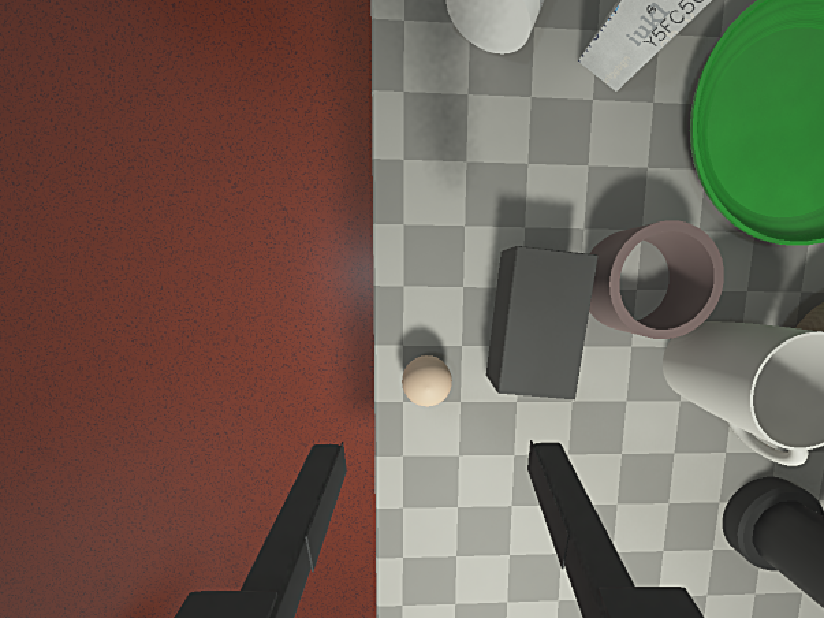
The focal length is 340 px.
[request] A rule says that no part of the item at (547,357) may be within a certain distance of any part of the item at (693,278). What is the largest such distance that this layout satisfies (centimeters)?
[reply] 1.3
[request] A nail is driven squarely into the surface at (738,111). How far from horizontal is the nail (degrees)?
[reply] 90
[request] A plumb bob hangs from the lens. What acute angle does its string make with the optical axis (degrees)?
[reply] 5
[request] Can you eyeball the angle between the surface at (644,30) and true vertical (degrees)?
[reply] 0
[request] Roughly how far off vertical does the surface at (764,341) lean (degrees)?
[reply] 1
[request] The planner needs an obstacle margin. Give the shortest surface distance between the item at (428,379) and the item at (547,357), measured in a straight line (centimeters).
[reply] 3.4
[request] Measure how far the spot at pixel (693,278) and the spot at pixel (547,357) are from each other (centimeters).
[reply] 14.6
